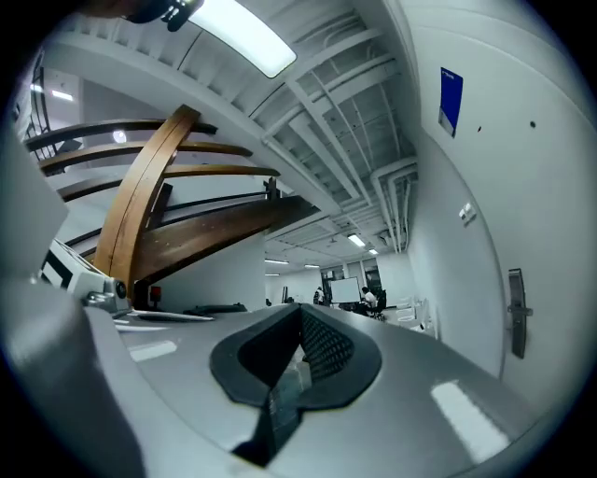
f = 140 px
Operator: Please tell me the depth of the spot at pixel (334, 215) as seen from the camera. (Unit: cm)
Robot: ~218.0 centimeters
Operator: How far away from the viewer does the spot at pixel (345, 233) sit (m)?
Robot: ~3.099 meters
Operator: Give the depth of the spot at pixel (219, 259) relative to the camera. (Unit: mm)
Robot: ~1680 millimeters
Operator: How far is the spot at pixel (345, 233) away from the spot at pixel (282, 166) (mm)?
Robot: ~2299 millimeters
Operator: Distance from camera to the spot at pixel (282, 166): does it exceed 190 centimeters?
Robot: no
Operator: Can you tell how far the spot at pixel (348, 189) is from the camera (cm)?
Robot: ~154.0 centimeters
